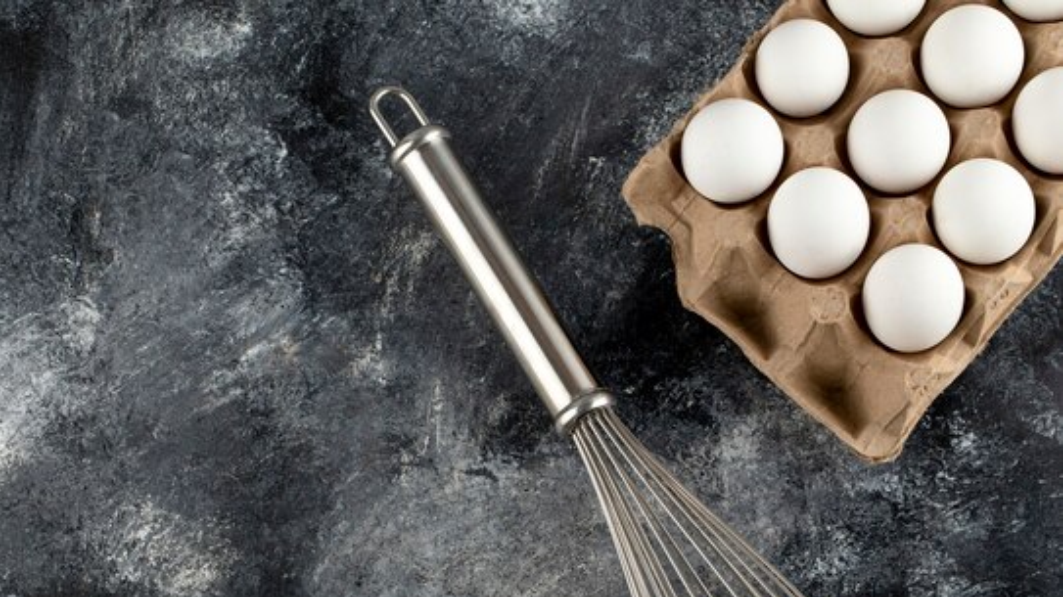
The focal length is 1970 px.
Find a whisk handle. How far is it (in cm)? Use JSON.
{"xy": [492, 263], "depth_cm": 78.3}
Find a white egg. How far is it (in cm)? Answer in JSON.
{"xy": [819, 222], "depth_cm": 75.4}
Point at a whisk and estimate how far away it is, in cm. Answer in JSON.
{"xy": [652, 521], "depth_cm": 81.1}
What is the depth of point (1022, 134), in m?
0.77
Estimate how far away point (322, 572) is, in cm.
86.0
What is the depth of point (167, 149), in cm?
87.2
